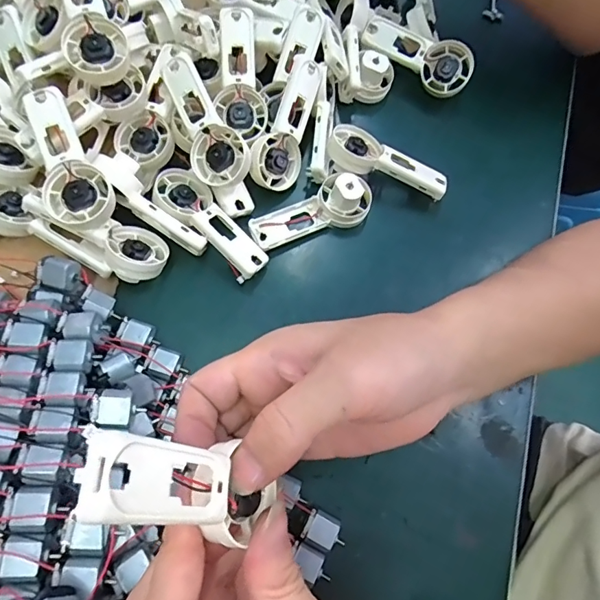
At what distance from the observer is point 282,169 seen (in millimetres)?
335

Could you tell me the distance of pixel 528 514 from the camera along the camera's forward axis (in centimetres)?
40.1

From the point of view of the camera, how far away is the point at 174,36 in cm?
34.1

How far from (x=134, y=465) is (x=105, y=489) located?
0.43 inches

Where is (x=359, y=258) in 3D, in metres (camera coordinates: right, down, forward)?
(0.046, -0.033, 0.360)

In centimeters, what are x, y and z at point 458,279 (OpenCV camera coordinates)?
(12.2, -1.6, 35.6)

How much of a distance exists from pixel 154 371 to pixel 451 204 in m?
0.25

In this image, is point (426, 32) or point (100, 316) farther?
point (426, 32)

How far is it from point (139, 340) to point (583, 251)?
0.907 feet

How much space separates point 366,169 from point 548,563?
1.083 feet

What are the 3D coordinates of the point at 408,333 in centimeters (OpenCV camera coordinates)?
(4.6, 1.4, 19.5)

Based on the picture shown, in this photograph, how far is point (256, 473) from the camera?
6.67 inches

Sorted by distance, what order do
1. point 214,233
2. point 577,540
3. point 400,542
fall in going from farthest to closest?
point 577,540
point 214,233
point 400,542

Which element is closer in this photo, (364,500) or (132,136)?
(364,500)

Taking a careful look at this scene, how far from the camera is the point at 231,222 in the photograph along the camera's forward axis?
1.058 ft

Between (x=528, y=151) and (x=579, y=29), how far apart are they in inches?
3.66

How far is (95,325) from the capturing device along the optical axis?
0.27 metres

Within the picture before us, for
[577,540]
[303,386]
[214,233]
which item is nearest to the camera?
[303,386]

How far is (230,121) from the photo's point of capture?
330mm

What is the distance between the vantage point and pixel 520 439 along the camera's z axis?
297mm

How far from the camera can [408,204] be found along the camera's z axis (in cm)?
36.2

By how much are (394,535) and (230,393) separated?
153 mm

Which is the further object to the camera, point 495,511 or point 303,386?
point 495,511
